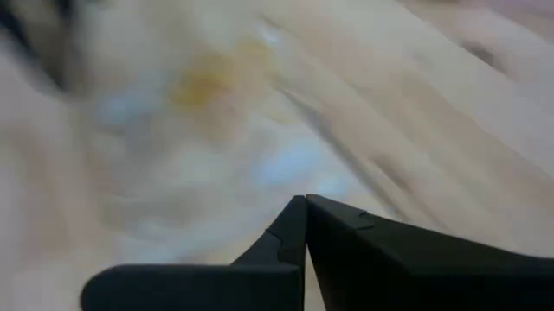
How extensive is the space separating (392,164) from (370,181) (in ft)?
0.062

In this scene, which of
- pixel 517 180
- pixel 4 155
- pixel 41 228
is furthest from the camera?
pixel 4 155

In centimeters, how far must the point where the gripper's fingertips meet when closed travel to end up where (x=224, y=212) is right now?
9.1

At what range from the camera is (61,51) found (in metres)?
0.189

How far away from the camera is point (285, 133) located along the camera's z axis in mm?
202

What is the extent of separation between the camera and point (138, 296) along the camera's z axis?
0.120 feet

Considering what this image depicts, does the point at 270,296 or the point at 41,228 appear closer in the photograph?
the point at 270,296

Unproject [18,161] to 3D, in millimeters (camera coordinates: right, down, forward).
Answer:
(-209, 4, 223)

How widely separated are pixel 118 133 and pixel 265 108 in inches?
4.69

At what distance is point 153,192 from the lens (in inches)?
7.79

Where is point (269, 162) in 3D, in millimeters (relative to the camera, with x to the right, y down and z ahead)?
(-6, 4, 195)

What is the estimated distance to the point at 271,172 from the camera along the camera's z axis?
192 millimetres

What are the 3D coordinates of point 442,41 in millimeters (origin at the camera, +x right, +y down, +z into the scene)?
(127, -90, 215)

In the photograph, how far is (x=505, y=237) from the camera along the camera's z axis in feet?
0.518

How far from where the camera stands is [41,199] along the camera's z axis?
0.207 m

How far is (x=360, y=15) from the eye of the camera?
0.235 metres

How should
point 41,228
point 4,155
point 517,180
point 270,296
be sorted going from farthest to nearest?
point 4,155
point 41,228
point 517,180
point 270,296

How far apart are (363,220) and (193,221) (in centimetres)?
14.0

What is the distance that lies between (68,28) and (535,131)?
314mm

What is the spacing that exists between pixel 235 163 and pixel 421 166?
124 millimetres

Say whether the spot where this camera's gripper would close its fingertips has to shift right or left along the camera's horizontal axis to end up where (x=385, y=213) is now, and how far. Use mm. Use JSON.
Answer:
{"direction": "right", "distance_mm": 55}

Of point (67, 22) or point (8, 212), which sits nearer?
point (67, 22)

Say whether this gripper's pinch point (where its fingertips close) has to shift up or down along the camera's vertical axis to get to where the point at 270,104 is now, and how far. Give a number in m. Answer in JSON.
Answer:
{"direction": "up", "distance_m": 0.058}

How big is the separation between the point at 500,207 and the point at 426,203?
41 millimetres

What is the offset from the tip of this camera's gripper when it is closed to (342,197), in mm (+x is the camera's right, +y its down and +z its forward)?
(30, 7, 70)

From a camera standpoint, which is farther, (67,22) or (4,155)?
(4,155)

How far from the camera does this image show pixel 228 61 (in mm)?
235
